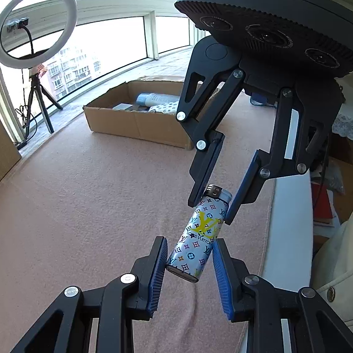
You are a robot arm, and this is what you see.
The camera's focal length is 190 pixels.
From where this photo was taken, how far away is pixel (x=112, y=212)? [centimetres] about 24.0 cm
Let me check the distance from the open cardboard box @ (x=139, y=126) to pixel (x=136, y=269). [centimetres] about 28.1 cm
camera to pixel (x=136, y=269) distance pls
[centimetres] about 8.6 cm
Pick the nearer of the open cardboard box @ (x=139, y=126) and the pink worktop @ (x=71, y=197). the pink worktop
